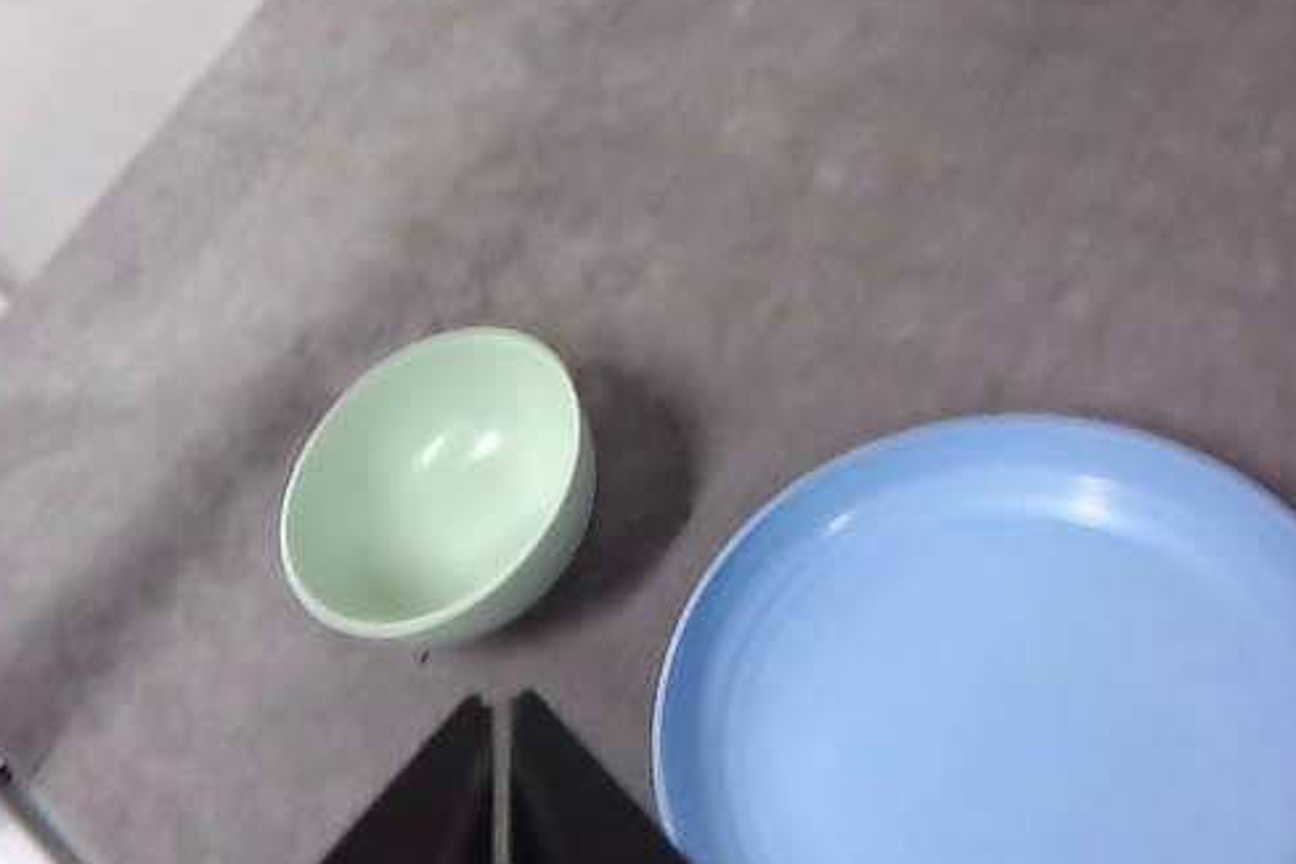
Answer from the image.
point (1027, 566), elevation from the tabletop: 0.0 centimeters
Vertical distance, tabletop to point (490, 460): 1.6 centimeters
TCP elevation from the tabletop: 27.1 centimeters
